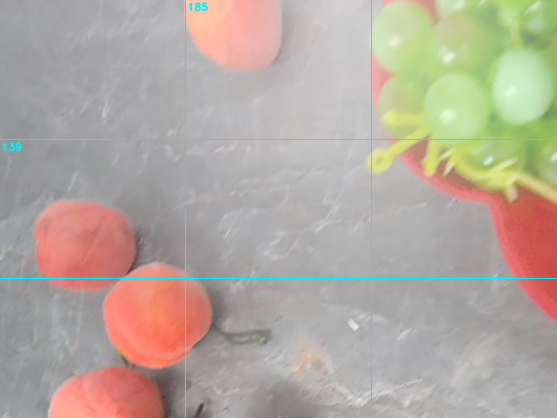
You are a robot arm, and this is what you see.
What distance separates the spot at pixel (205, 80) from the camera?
Around 0.332 metres

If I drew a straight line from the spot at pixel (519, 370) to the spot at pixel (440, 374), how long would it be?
Around 0.032 metres

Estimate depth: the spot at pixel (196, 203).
Around 0.315 metres

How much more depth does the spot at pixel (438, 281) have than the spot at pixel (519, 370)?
Around 0.030 metres

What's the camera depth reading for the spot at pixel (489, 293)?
Around 0.205 metres

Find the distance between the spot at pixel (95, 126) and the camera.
Around 0.379 metres

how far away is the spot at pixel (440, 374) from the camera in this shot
Around 0.210 metres

